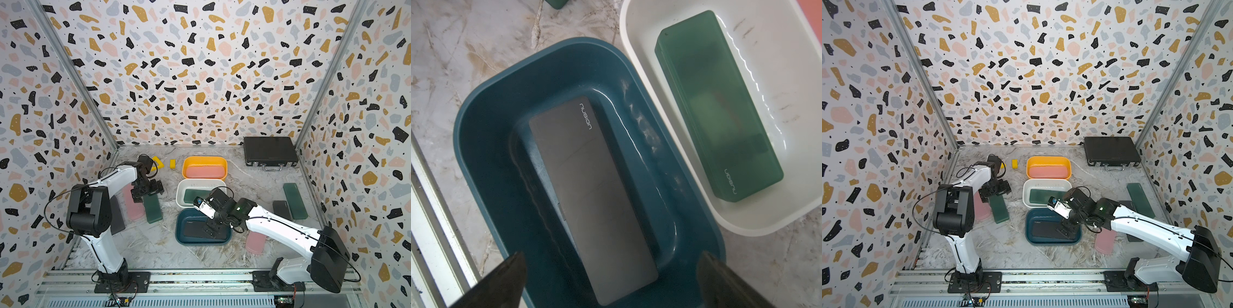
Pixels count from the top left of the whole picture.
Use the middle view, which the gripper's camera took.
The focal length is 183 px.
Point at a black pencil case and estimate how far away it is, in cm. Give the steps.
Pixel: (595, 200)
Endpoints: (561, 213), (625, 187)
Size in the image = √((625 - 561)² + (213 - 187)²) = 69 px
True size ≈ 7.1 cm
Distance = focal length · true size / size in the image = 183 · 7.1 / 69 = 18.8 cm
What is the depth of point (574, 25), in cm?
22.8
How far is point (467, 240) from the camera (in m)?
0.207
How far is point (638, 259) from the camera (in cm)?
19.1
